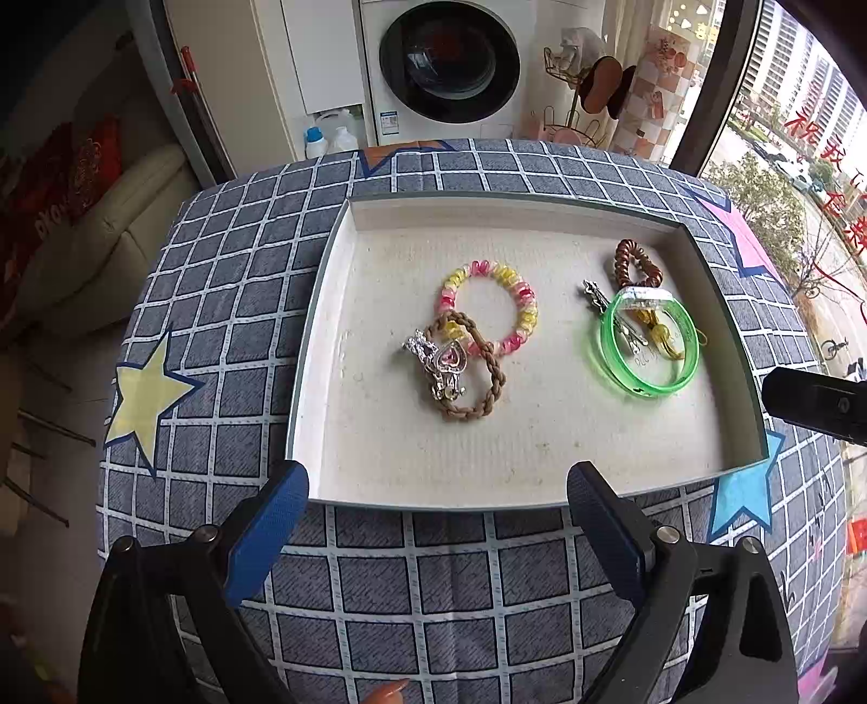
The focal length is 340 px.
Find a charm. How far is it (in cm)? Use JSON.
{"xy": [444, 363], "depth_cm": 18.1}
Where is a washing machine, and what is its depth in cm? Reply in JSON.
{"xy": [453, 86], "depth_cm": 83.5}
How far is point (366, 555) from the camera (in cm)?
15.4
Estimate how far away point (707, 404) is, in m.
0.179
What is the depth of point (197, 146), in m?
0.687
